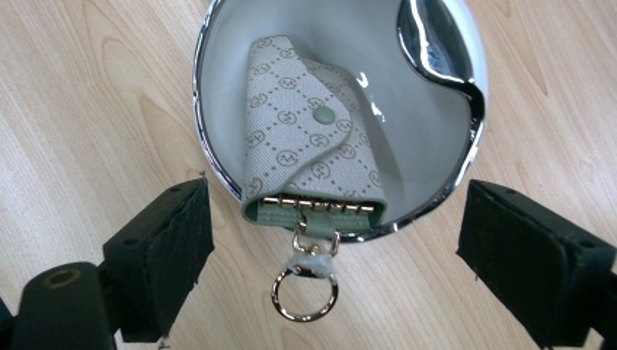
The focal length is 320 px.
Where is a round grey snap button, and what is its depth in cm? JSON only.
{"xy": [325, 114], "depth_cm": 14.5}
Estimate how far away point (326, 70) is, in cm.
18.2
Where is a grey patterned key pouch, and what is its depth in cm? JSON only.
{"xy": [312, 191], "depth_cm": 12.6}
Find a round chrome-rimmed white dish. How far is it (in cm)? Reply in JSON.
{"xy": [403, 43], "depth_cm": 11.2}
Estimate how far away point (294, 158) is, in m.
0.125
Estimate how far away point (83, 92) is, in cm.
19.9
